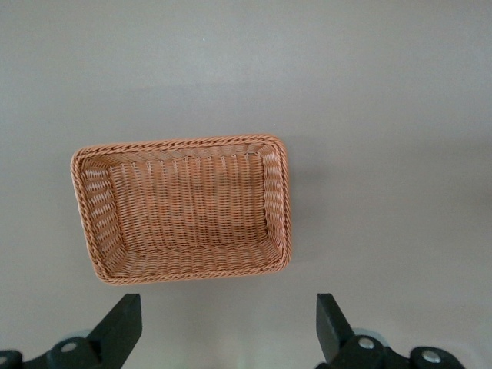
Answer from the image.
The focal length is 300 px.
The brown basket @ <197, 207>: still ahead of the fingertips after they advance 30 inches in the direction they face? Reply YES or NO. NO
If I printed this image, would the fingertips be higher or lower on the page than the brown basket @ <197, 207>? Lower
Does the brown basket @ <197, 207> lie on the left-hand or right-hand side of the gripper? Left
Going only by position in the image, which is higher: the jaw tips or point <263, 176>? Point <263, 176>
